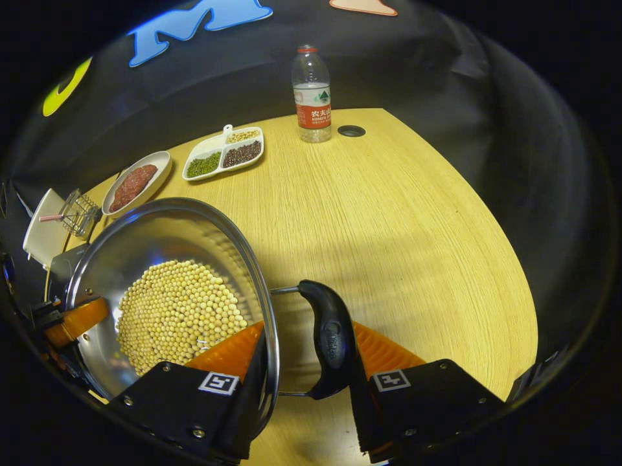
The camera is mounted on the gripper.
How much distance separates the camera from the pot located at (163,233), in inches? 7.0 in
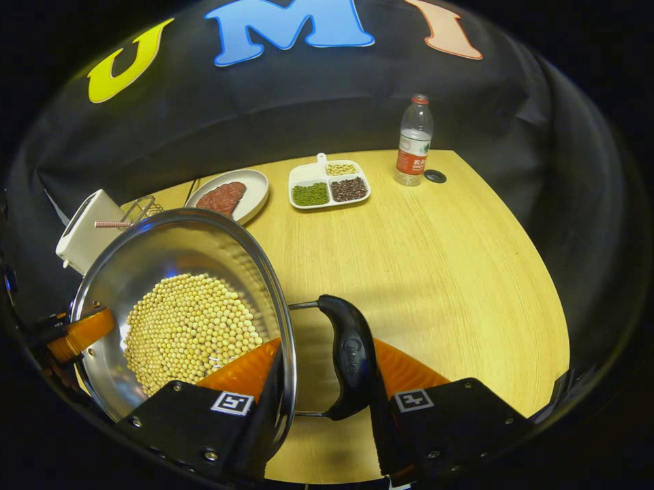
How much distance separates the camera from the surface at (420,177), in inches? 16.3 in
